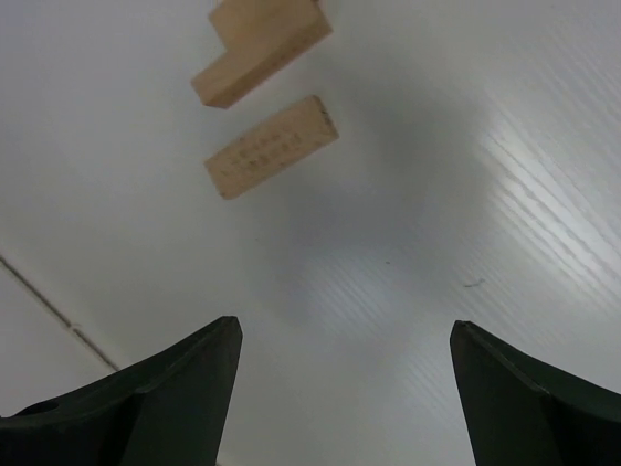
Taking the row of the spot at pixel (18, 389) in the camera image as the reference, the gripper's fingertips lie above it.
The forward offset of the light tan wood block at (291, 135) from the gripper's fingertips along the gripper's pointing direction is 12.5 centimetres.
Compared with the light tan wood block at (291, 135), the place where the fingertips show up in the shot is lower.
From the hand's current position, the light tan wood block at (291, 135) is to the left.
